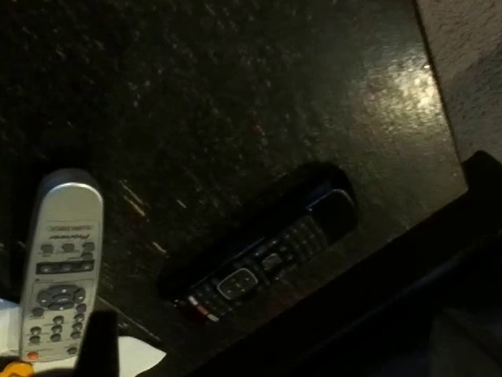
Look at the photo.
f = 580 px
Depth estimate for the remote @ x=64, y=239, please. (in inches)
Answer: Roughly 13.0 inches.
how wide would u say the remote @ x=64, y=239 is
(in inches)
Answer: Roughly 1.7 inches.
